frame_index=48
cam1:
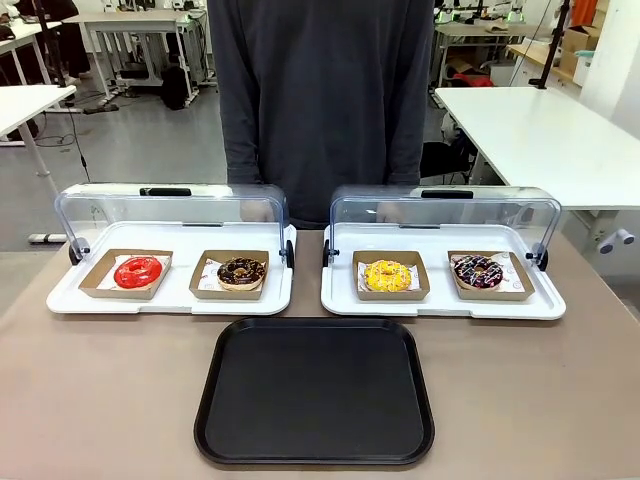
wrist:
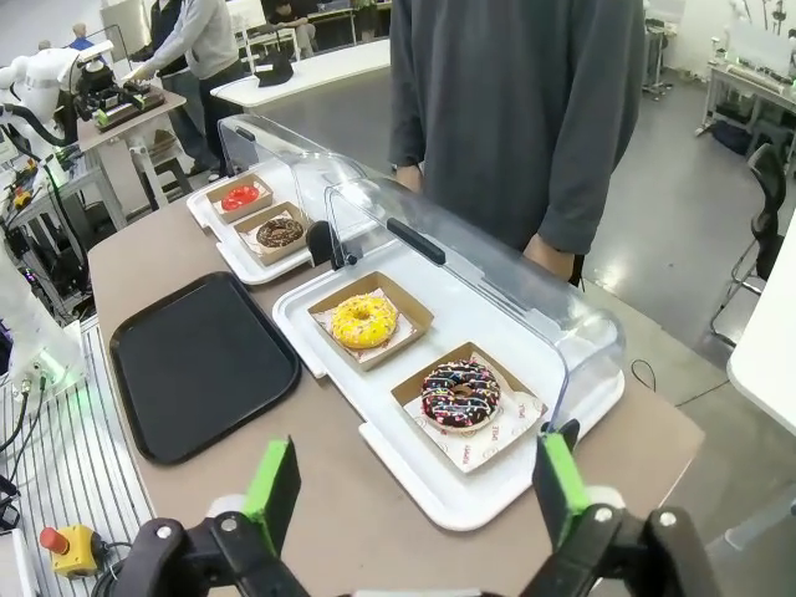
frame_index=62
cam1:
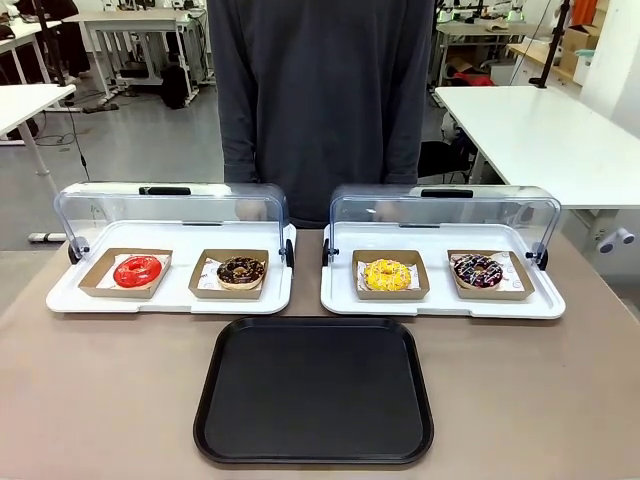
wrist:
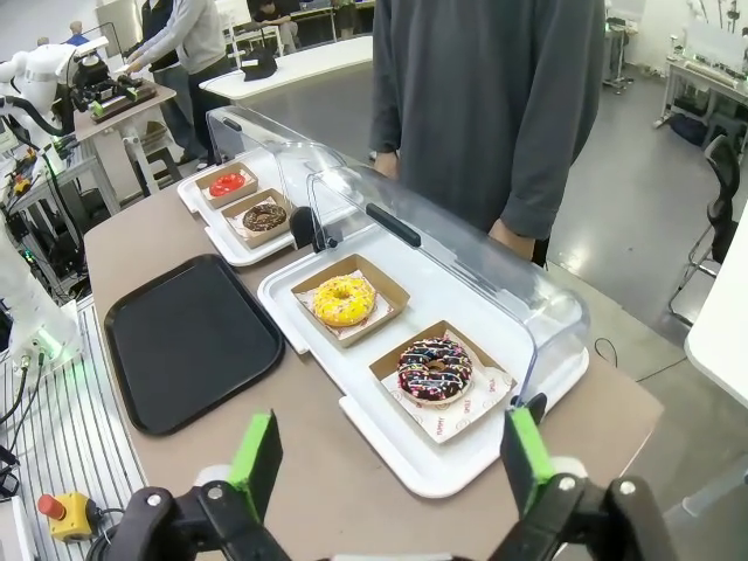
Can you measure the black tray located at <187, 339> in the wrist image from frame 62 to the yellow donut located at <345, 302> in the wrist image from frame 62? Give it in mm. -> 271 millimetres
